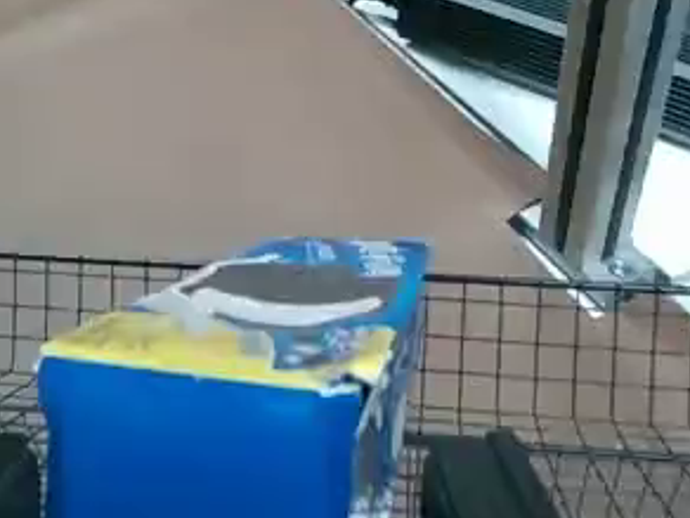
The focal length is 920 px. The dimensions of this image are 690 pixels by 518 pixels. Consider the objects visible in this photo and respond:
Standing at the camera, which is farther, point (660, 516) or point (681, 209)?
point (681, 209)

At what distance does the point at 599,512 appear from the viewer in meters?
0.439

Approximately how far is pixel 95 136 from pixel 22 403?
0.735ft

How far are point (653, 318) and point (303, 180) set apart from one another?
0.754 feet

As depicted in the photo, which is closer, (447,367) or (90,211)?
(447,367)

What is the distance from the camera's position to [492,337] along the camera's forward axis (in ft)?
1.678

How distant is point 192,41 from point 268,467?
0.612 meters

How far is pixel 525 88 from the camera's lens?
0.662 metres

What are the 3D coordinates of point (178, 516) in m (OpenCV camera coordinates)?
(-0.028, 0.042, 0.154)

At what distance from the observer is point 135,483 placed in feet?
0.506

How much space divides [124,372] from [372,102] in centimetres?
52.3

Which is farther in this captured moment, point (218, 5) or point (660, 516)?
point (218, 5)

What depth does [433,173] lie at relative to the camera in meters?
0.602

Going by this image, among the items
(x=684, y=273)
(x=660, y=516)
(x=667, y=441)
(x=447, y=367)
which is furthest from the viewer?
(x=684, y=273)

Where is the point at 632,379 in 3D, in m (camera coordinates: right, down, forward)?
(0.149, 0.062, 0.493)

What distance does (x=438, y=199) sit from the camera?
587 millimetres

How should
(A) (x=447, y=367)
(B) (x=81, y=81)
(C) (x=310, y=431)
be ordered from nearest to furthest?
(C) (x=310, y=431), (A) (x=447, y=367), (B) (x=81, y=81)

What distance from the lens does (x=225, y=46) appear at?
2.333 ft

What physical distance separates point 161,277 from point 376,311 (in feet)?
1.199

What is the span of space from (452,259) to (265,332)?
37.9cm

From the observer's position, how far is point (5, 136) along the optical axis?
2.119ft

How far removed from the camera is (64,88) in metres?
0.681

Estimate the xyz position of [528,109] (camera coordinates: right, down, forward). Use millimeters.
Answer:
(129, -106, 648)
